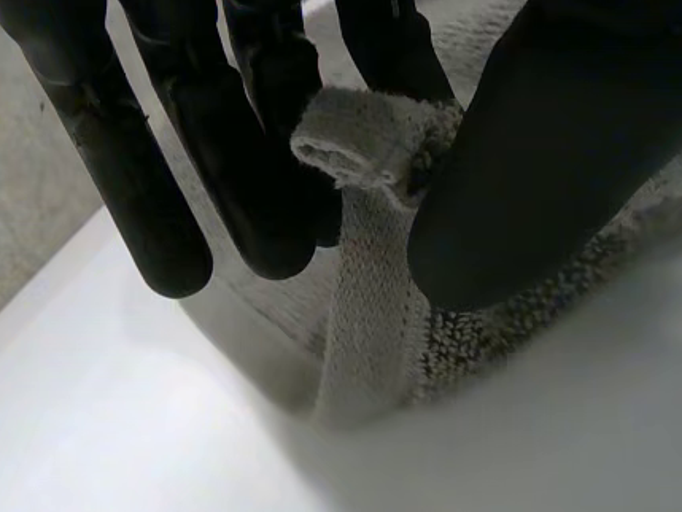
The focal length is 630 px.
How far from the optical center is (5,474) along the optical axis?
27.8 cm

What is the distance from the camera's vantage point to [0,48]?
0.563 metres

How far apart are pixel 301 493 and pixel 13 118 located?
1.791 ft

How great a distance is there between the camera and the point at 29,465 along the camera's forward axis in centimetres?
26.7

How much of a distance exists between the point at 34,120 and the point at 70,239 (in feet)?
0.374

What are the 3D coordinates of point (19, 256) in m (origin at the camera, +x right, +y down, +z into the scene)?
(-0.306, 0.001, 0.600)

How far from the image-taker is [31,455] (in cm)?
27.3

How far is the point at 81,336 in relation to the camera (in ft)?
1.121

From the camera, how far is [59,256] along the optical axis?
0.587m

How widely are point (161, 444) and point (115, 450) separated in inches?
1.12

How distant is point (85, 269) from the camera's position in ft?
1.457

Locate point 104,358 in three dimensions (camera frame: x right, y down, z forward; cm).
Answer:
(-11.3, 4.9, 29.7)

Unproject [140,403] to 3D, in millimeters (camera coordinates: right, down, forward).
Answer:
(-76, 56, 238)

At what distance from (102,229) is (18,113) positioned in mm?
144

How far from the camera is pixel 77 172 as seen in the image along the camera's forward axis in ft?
1.996

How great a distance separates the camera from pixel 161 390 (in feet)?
0.769
